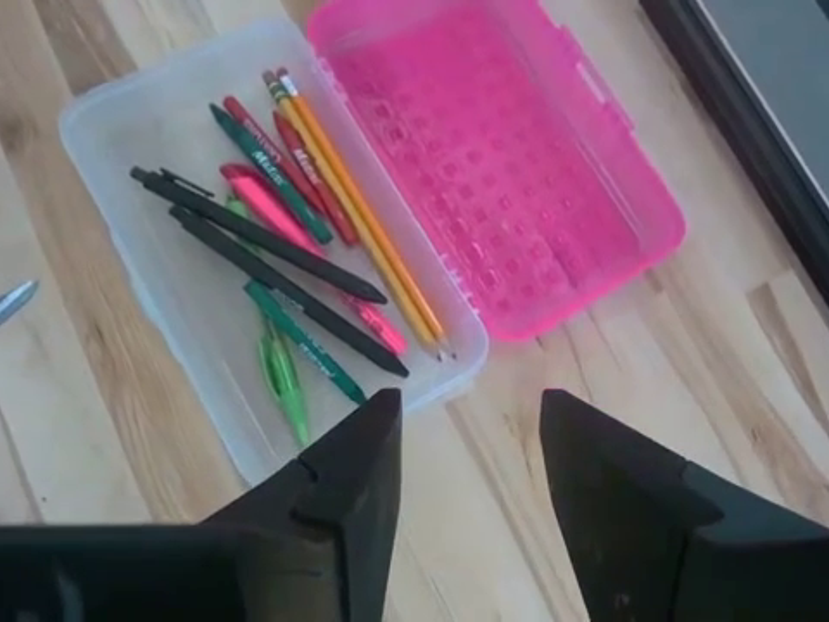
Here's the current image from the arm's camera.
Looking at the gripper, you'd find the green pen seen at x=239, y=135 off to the left in this shot.
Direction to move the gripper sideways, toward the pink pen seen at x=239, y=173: left.
